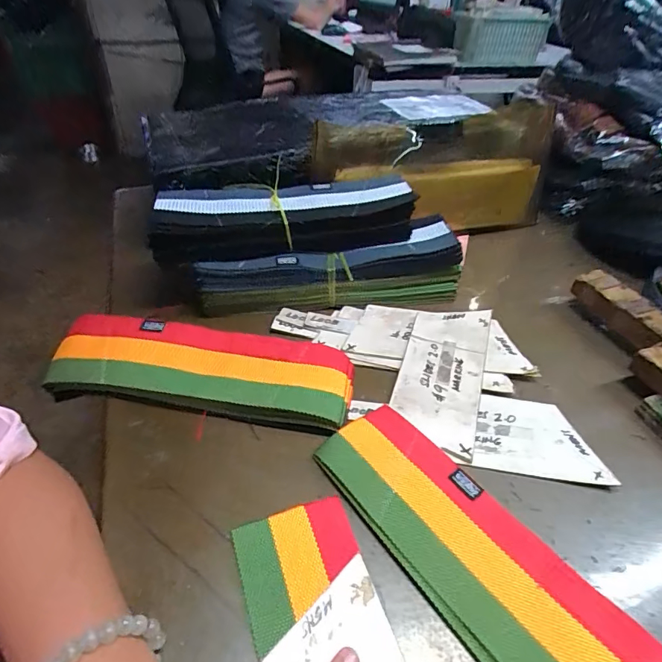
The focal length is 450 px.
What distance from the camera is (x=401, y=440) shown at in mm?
361

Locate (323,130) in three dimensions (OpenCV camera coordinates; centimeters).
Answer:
(-1.0, -25.4, 56.8)

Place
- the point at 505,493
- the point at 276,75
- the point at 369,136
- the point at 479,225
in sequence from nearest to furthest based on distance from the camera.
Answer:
1. the point at 505,493
2. the point at 369,136
3. the point at 479,225
4. the point at 276,75

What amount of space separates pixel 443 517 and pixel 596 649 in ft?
0.347

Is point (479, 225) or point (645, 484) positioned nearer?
point (645, 484)

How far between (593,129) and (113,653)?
73.2cm

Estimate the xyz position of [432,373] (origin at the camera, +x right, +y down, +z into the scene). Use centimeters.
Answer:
(9.6, 4.0, 42.3)

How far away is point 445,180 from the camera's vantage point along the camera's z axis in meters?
0.576

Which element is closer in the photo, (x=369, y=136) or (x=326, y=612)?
(x=326, y=612)

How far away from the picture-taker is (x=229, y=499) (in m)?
0.334

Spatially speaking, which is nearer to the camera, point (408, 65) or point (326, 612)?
point (326, 612)

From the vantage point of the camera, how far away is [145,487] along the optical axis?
1.101 ft

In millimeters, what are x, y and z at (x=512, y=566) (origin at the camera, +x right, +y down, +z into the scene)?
(117, 152, 288)

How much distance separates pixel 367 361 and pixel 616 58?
59.8cm

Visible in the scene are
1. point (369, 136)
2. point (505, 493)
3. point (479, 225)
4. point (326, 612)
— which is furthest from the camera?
point (479, 225)

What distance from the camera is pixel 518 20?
4.560 feet

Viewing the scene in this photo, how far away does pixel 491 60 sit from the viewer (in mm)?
1476

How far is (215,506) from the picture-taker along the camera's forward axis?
0.328 m

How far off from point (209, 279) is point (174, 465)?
0.194 m

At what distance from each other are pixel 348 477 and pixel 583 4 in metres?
0.740

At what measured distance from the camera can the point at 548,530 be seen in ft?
1.058

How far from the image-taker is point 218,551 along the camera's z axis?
30.3cm

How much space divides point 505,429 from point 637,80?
53.9 centimetres
